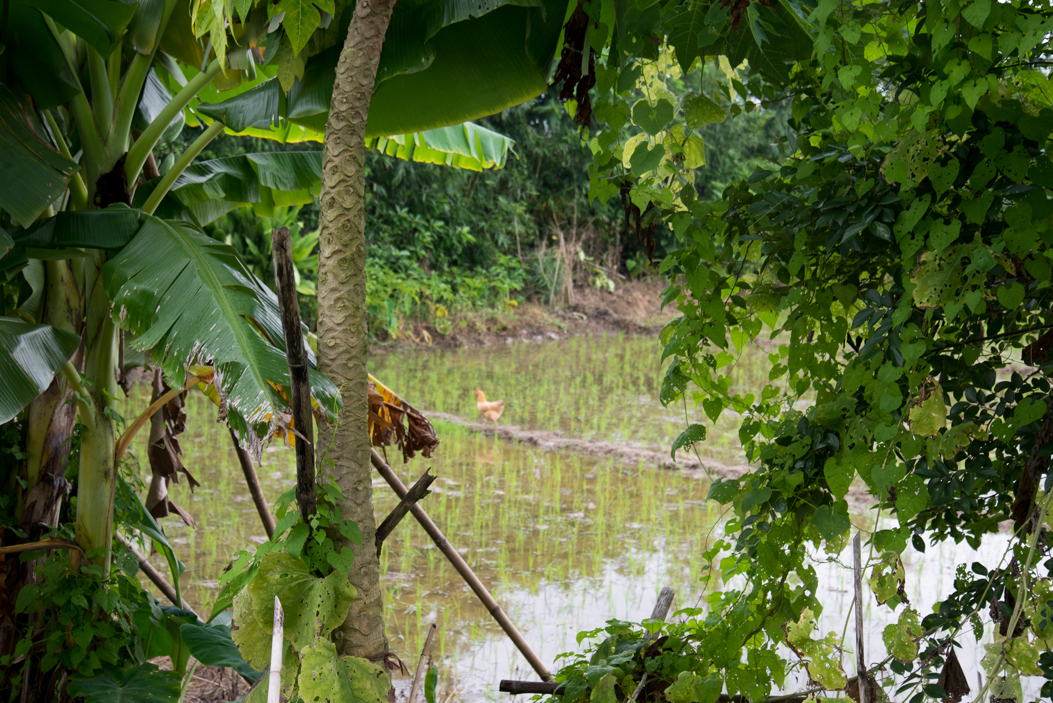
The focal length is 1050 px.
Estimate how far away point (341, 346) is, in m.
2.658
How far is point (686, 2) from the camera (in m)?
2.622
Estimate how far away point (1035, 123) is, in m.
2.273
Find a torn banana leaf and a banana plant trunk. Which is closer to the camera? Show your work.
Torn banana leaf: at (208, 323), depth ≈ 308.3 cm
Banana plant trunk: at (98, 421), depth ≈ 367.5 cm
Depths: 308.3 < 367.5
Closer to the camera: torn banana leaf
